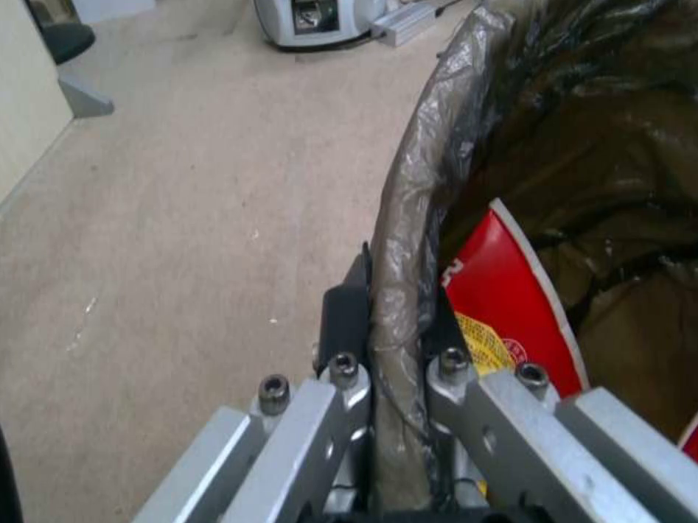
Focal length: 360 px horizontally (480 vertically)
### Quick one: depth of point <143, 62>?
1.326m

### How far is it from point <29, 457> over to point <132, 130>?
0.758m

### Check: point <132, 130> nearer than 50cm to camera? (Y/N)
N

